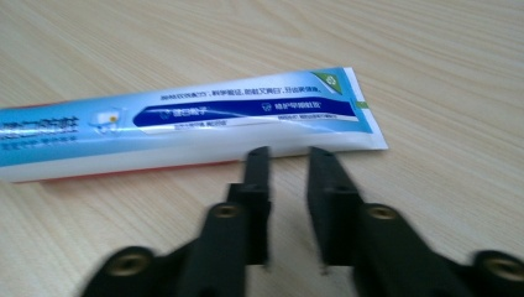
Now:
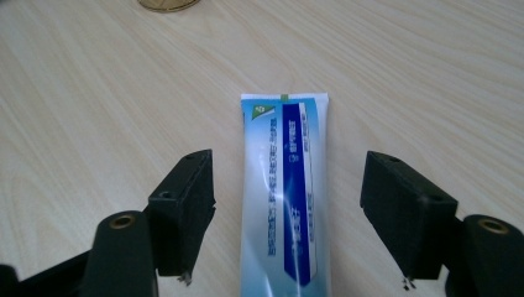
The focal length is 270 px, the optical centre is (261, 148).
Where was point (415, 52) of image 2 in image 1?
out of view
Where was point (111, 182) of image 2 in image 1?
[40, 66]
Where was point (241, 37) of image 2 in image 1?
out of view
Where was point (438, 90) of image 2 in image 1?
out of view
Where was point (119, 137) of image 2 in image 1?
[45, 39]
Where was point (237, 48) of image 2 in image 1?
out of view
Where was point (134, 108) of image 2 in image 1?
[57, 19]
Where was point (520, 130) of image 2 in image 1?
out of view
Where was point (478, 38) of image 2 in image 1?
out of view
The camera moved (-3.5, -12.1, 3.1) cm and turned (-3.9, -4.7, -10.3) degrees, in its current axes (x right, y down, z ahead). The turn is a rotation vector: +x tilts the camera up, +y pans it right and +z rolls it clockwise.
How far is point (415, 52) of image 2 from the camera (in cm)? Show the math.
In image 1: out of view, so can't triangulate
Depth by eye ≈ 20.4 cm
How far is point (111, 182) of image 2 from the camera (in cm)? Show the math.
In image 1: (40, 66)
Lens distortion: small
Without the rotation = (40, 66) rotated by (3.9, 4.7, 10.3) degrees = (88, 16)
Shift in y = 16 - 182 = -166 px
Pixels from centre = 16 - 148 = -132 px
Depth = (focal length * move down - pixels from centre * move ahead) / shift = (270 * (-12.1) - (-132) * 3.1) / (-166) = (-3267 - (-409.2)) / (-166) = -2857.8 / (-166) = 17.2 cm
